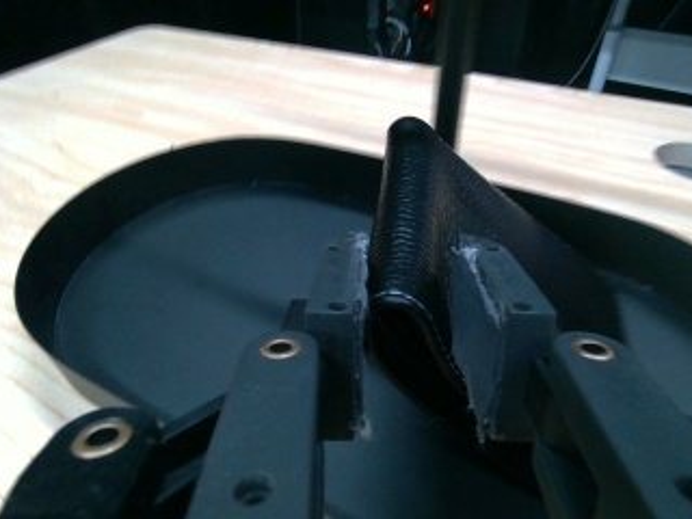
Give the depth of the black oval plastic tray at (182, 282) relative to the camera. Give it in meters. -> Around 0.216 meters
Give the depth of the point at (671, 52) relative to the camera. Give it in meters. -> Around 1.267 meters
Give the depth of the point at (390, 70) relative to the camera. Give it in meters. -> Around 0.416 meters
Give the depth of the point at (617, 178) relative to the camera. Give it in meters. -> Around 0.270 meters
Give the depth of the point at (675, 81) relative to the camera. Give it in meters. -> Around 1.302 meters
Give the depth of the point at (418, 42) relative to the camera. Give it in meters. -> Around 1.760 meters
